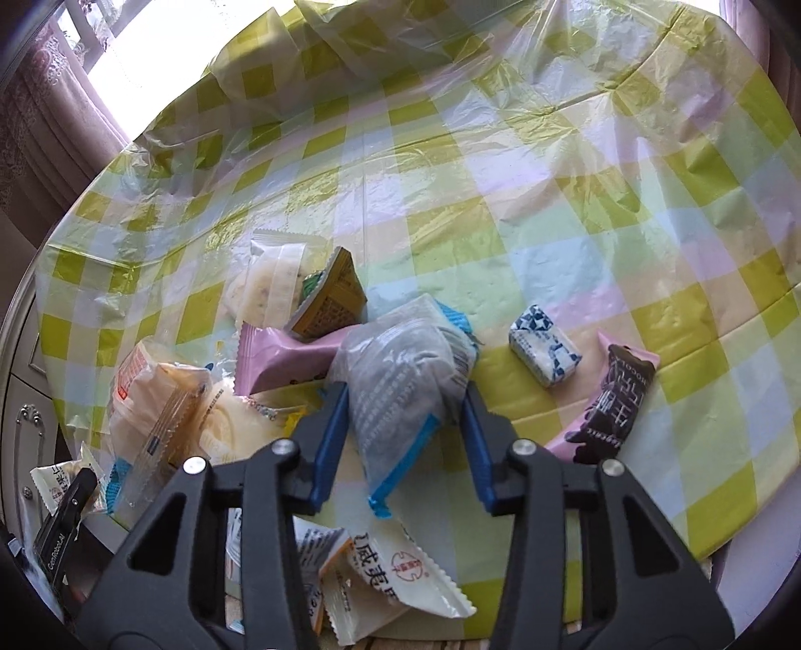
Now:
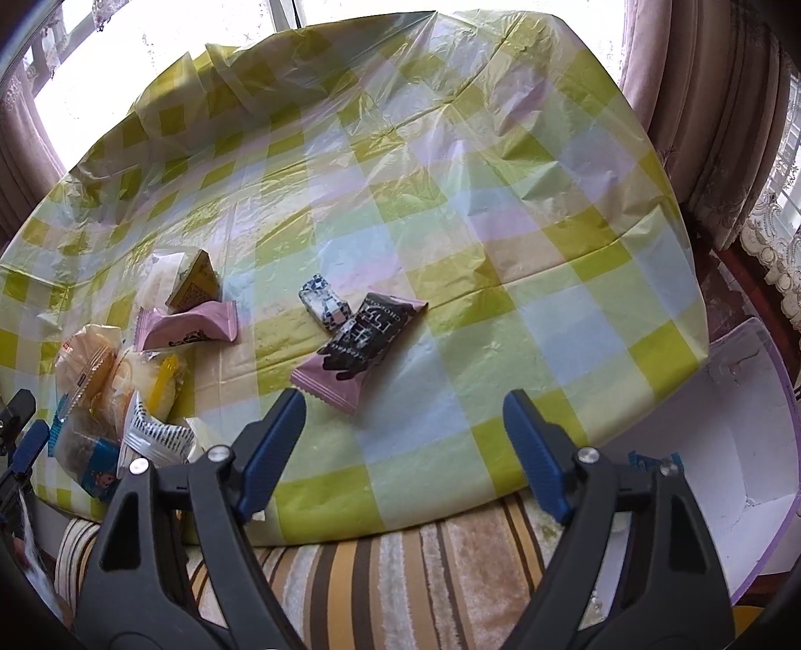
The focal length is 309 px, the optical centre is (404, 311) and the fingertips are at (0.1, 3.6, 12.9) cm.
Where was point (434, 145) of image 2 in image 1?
[615, 139]
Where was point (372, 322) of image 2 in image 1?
[630, 395]
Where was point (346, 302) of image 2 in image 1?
[580, 355]
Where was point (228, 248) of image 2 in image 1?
[365, 239]
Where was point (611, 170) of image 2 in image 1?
[790, 212]
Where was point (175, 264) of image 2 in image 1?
[293, 262]
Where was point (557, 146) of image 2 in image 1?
[742, 170]
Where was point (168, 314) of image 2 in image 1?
[293, 344]
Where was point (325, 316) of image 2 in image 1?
[555, 374]
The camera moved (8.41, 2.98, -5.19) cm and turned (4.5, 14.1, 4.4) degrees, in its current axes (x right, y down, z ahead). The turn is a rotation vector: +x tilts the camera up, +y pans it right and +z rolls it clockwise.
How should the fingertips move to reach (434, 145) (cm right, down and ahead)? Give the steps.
Same point in image 1: (615, 139)
Lens distortion: too large to triangulate
Estimated depth ≈ 28.3 cm
Right of the camera ≈ 3.1 cm
Down from the camera ≈ -17.0 cm
From the fingertips = (right, down, depth) - fingertips = (3.1, -17.0, 28.3) - (0.1, 3.6, 12.9) = (3.0, -20.6, 15.4) cm
Is that point where the fingertips would close? no
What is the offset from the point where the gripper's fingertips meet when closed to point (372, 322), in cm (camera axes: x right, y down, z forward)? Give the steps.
Same point in image 1: (630, 395)
Lens distortion: too large to triangulate
Estimated depth ≈ 16.4 cm
Right of the camera = (x - centre x) * depth / focal length = (372 - 404) * 16.4 / 309 = -1.7 cm
Down from the camera = (y - centre y) * depth / focal length = (322 - 311) * 16.4 / 309 = 0.6 cm
From the fingertips = (right, down, depth) - fingertips = (-1.7, 0.6, 16.4) - (0.1, 3.6, 12.9) = (-1.8, -3.0, 3.5) cm
Is that point where the fingertips would close? no
